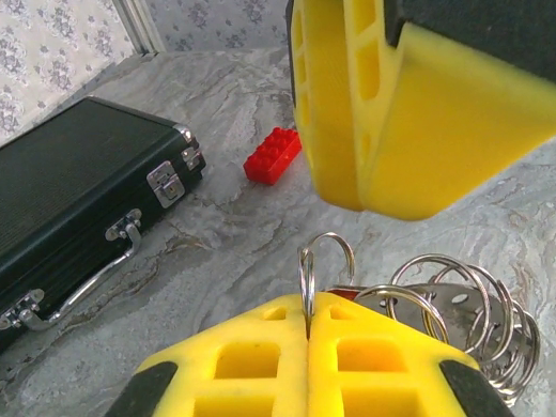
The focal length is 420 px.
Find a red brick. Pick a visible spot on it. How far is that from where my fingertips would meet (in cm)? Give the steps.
Where the fingertips would meet: pixel (305, 318), depth ≈ 9.3 cm
Red brick: pixel (274, 157), depth ≈ 41.4 cm
Ahead = object depth − fingertip depth = 41.4 − 9.3 = 32.1 cm
Right of the fingertips ≈ -2.6 cm
Down from the fingertips ≈ -3.8 cm
Distance = √(ahead² + right² + down²) = √(32.1² + (-2.6)² + (-3.8)²) = 32.4 cm
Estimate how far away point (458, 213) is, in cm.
34.0
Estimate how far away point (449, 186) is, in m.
0.079
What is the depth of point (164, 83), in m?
0.646
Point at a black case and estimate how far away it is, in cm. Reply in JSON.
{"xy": [49, 214], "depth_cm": 33.4}
